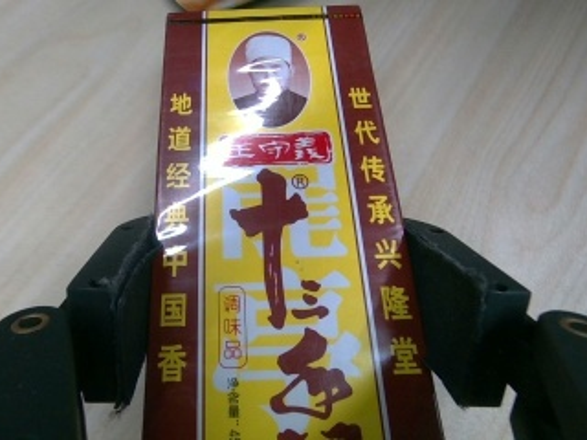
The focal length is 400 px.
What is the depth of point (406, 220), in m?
0.090
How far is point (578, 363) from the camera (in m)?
0.052
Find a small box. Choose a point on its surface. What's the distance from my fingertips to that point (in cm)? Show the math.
Where the fingertips would meet: pixel (278, 242), depth: about 11.2 cm
Small box: pixel (287, 354), depth: about 8.1 cm
Forward = object depth - fingertip depth = 8.1 - 11.2 = -3.1 cm
Right of the fingertips: about -0.1 cm
Down from the fingertips: about 2.1 cm
Distance = sqrt(forward^2 + right^2 + down^2) = sqrt((-3.1)^2 + (-0.1)^2 + 2.1^2) = 3.7 cm
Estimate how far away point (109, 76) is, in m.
0.144
